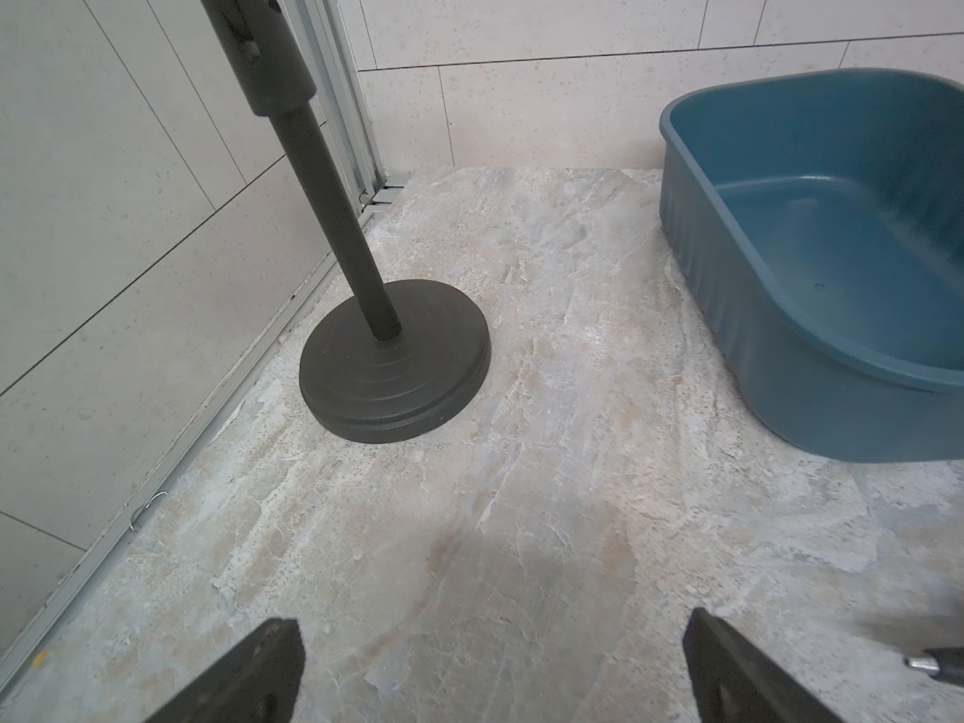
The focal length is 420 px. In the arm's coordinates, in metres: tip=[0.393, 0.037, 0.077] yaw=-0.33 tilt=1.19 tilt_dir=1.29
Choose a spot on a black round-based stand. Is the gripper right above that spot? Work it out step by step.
Black round-based stand: pixel (398, 352)
Where the gripper would land: (518, 684)
Gap right in the image ≈ -0.059 m
Gap up in the image ≈ 0.141 m
Image right, in the arm's axes = (cos(yaw), sin(yaw)) = (cos(-0.33), sin(-0.33)) = (0.946, -0.324)
Image up, in the arm's axes = (-sin(yaw), cos(yaw)) = (0.324, 0.946)
Move = gap right × image right + gap up × image up = -0.059 × (0.946, -0.324) + 0.141 × (0.324, 0.946) = (-0.010, 0.153) m
Goal = tip + move = (0.393, 0.037) + (-0.010, 0.153) = (0.383, 0.190) m
Length of the move = √((-0.010)² + 0.153²) = 0.153 m
Lined up (within 0.02 m)? 0.153 ≥ 0.02, so no
